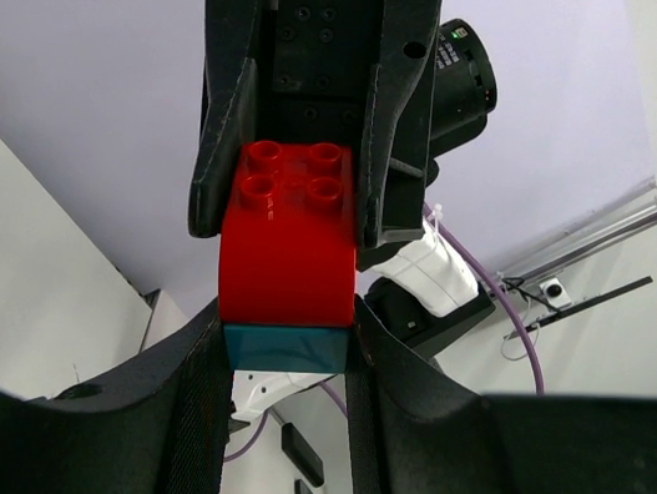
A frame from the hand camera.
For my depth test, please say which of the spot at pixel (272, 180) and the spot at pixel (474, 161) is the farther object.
the spot at pixel (474, 161)
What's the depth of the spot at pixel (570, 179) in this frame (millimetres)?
842mm
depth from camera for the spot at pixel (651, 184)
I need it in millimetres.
872mm
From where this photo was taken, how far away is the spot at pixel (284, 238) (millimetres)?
113mm
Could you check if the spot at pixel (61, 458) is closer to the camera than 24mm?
no
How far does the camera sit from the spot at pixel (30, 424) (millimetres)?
41mm
